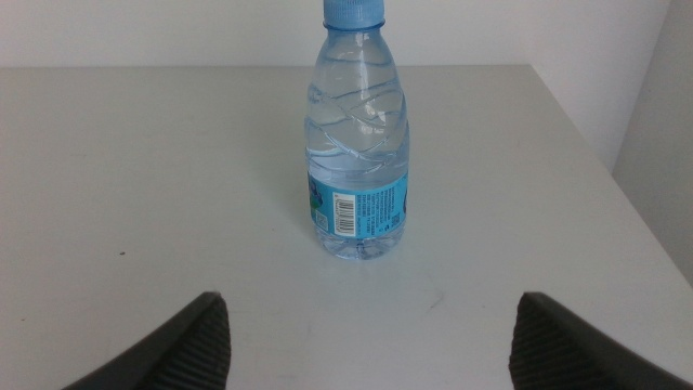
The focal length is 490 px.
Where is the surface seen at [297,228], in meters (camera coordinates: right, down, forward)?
(-0.031, 0.023, 0.359)

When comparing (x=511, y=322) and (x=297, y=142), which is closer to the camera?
(x=511, y=322)

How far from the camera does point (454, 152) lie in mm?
445

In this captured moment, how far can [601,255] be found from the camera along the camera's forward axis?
33.1cm

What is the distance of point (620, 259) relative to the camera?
0.326m

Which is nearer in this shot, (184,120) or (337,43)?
(337,43)

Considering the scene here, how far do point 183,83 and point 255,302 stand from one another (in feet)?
1.222

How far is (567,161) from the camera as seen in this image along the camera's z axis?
0.428 metres

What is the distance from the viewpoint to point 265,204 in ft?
1.261

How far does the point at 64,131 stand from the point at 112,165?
0.096 m

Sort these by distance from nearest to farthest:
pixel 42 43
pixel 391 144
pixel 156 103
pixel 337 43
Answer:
pixel 337 43
pixel 391 144
pixel 156 103
pixel 42 43

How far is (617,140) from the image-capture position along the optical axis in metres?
0.673

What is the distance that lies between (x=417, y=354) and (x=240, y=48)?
0.464m

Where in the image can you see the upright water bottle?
(357, 142)

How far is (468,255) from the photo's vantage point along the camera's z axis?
333 millimetres

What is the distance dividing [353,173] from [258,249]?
0.332 ft

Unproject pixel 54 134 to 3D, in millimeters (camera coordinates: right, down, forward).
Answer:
(-279, -61, 483)

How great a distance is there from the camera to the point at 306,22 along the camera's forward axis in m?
0.588
